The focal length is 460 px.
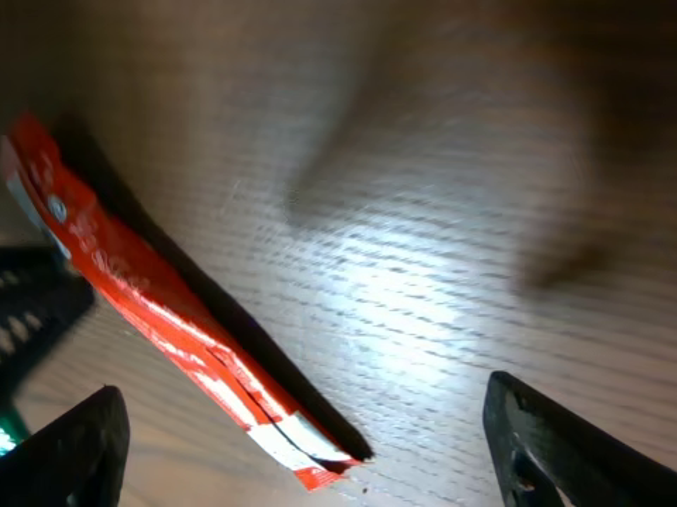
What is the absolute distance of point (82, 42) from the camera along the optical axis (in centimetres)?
11.5

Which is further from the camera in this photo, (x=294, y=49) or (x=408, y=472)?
(x=408, y=472)

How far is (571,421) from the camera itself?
7.4 cm

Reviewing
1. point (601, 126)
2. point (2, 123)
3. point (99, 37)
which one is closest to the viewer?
point (601, 126)

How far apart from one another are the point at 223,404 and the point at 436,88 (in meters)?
0.12

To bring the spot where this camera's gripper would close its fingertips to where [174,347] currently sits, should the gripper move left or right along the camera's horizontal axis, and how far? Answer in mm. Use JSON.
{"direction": "left", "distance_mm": 43}

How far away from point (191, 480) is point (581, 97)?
20.8 cm

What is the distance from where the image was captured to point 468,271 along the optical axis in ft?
0.37

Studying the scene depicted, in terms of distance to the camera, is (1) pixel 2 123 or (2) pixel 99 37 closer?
(2) pixel 99 37

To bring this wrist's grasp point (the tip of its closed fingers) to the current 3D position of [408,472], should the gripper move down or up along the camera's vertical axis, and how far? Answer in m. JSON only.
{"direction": "down", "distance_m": 0.038}

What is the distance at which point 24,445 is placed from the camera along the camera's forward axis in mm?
63

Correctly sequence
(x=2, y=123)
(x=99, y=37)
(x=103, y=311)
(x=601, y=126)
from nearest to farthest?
(x=601, y=126) < (x=99, y=37) < (x=2, y=123) < (x=103, y=311)

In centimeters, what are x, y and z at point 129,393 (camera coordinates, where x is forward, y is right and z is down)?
(18.6, -8.9, 6.0)

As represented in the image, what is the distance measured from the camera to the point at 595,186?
96 millimetres

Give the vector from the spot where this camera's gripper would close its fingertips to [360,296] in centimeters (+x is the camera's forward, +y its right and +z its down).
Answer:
(3.1, 1.5, -2.3)

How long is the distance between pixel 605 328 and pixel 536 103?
0.05m

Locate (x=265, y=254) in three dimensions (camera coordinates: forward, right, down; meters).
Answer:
(0.129, -0.021, 0.000)

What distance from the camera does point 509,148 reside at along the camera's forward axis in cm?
9.7

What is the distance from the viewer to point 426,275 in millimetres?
117

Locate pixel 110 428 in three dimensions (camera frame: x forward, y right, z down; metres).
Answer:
(0.079, -0.041, 0.032)

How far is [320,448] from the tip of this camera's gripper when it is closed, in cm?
6.6

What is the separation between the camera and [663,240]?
97 millimetres

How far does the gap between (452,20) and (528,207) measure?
1.63 inches

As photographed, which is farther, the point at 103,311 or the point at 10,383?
the point at 103,311

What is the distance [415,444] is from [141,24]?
0.465 ft

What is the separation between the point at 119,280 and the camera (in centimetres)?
12.9

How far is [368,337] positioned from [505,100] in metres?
0.07
